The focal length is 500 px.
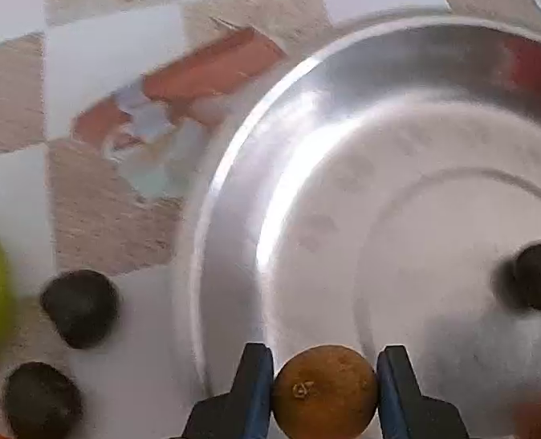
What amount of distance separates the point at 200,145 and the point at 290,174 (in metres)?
0.04

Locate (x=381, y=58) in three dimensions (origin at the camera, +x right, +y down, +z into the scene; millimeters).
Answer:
(43, -63, 183)

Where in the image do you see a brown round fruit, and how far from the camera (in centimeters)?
(324, 396), 10.6 centimeters

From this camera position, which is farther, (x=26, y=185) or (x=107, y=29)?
(x=107, y=29)

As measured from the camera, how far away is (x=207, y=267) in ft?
0.48

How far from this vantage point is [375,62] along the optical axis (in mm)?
182

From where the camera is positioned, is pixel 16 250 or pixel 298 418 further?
pixel 16 250

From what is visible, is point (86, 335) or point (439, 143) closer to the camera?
point (86, 335)

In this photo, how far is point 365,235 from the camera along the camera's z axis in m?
0.18

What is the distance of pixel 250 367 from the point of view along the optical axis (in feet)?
0.34

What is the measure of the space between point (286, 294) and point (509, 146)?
11.9 centimetres

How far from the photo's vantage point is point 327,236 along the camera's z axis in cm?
18.0

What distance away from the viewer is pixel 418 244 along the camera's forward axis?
0.599ft

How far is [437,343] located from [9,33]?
0.24m

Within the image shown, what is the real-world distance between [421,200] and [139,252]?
0.360ft

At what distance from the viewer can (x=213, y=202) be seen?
0.15m

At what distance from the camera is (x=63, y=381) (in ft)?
0.48

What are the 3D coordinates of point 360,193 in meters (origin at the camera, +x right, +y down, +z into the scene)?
(0.034, -0.010, 0.186)
